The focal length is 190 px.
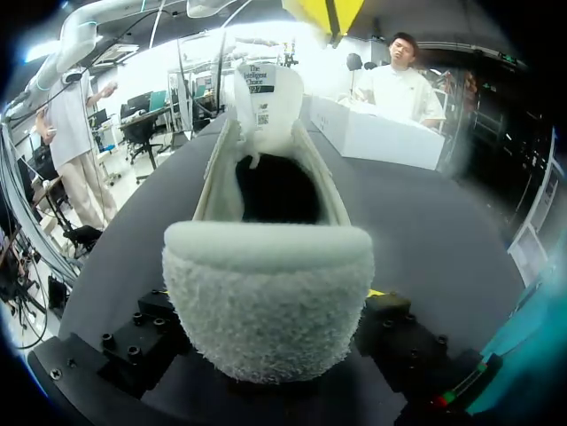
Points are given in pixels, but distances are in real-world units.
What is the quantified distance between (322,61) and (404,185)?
4524 mm

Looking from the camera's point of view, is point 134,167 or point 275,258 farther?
point 134,167

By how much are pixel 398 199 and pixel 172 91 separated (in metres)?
2.32

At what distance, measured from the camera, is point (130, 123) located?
1.30 meters

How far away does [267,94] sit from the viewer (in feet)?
0.39

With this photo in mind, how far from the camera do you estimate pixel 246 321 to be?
4.3 centimetres

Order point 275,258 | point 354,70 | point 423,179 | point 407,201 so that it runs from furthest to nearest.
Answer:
point 354,70
point 423,179
point 407,201
point 275,258

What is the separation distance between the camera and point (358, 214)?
0.22 metres

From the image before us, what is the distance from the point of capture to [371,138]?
32.4 centimetres

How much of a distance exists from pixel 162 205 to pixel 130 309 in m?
0.16

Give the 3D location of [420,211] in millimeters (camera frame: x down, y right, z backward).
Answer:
(-6, 216, -222)

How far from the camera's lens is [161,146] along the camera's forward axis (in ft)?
8.79

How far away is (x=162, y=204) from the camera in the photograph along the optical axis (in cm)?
23.2

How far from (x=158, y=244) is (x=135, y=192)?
16.3 cm

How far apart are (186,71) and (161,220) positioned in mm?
1811

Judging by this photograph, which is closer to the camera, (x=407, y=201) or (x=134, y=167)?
(x=407, y=201)

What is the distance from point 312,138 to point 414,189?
276 millimetres

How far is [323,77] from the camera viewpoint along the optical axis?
336.8 centimetres

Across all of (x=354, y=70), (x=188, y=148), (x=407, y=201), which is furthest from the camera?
(x=354, y=70)

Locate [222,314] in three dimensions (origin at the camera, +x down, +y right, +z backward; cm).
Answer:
(2.7, -1.5, -4.4)

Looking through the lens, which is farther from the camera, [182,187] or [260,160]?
[182,187]

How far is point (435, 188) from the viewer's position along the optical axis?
0.928 feet

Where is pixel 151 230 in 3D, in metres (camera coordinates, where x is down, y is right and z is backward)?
(0.018, -0.154, -0.193)
